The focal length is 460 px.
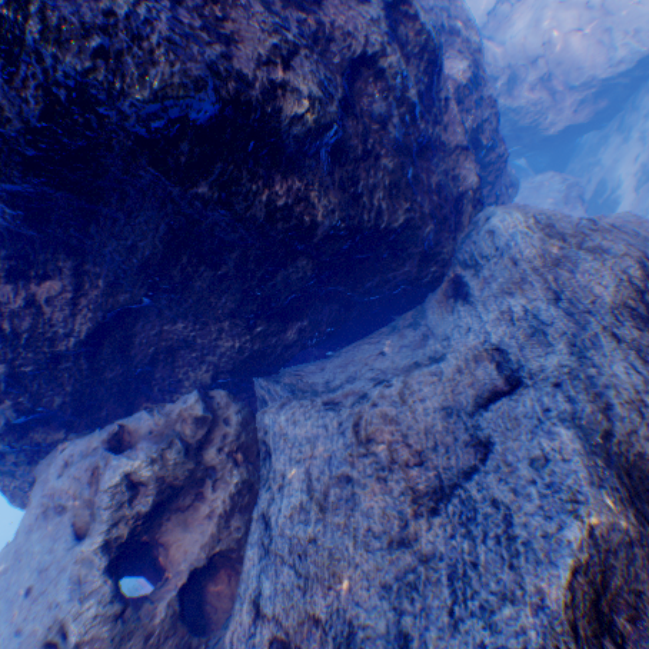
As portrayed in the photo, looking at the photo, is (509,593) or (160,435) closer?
(509,593)

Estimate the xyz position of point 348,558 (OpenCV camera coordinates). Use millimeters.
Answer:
(157, 1636, 3233)

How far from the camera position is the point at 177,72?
7.94 feet

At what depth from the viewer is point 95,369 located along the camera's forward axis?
4330 millimetres

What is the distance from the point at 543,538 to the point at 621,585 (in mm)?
425

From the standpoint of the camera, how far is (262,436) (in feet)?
14.5

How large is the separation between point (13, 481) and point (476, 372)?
215 inches

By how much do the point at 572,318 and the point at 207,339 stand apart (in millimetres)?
3265

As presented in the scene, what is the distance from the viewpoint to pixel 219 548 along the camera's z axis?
4076 millimetres

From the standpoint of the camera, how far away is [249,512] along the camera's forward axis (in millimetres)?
4207

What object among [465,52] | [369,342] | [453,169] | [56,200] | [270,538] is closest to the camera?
[56,200]

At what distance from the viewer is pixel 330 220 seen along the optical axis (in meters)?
3.67

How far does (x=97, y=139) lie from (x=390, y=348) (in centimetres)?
378

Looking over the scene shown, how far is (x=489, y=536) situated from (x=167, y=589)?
2.76 metres

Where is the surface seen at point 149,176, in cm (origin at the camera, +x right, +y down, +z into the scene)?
(-114, -96, 289)

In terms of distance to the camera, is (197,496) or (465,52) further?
(465,52)

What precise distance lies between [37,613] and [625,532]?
4.22m

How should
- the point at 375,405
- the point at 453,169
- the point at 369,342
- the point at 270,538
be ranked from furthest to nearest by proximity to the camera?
the point at 369,342, the point at 453,169, the point at 375,405, the point at 270,538

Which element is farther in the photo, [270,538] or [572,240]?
[572,240]

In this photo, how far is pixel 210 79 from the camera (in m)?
2.54

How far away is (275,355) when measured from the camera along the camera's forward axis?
5.22 meters

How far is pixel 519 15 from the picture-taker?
37.8 ft

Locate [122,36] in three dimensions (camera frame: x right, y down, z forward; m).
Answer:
(-1.01, -1.44, 2.21)
